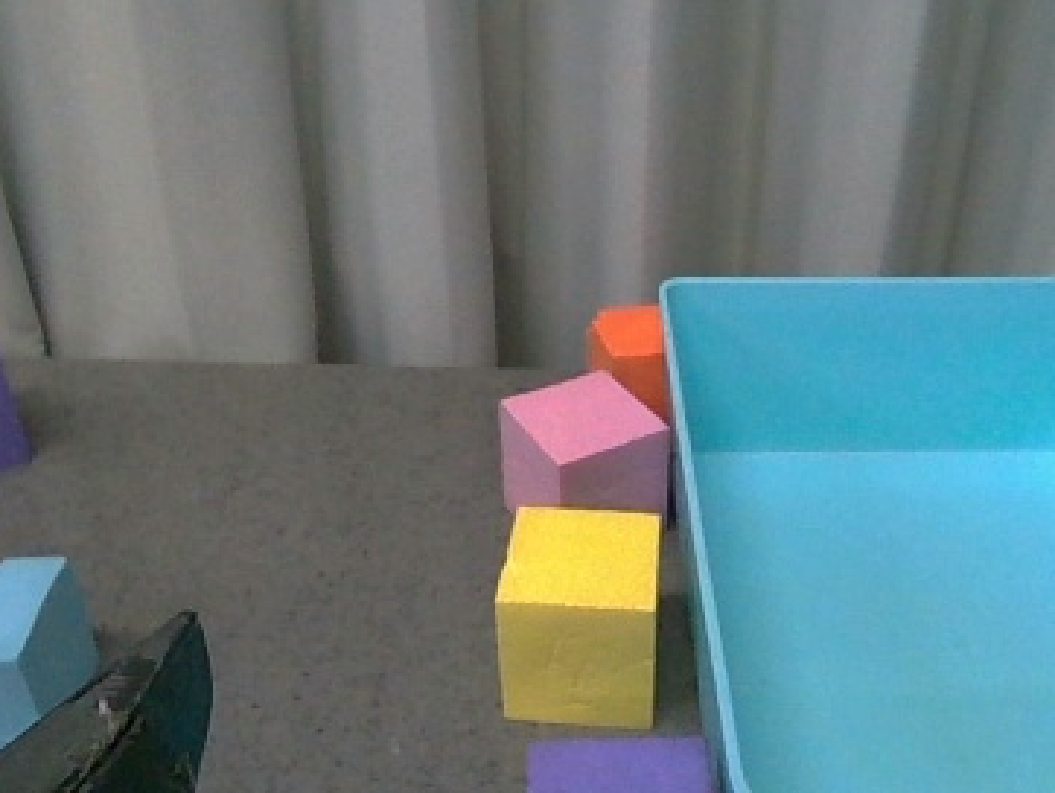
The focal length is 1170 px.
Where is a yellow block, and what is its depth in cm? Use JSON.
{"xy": [575, 602], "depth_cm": 42.9}
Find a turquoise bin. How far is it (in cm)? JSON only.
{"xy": [963, 488], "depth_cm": 60.0}
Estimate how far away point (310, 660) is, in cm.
49.3
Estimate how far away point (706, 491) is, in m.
0.60
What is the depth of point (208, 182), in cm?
65.4
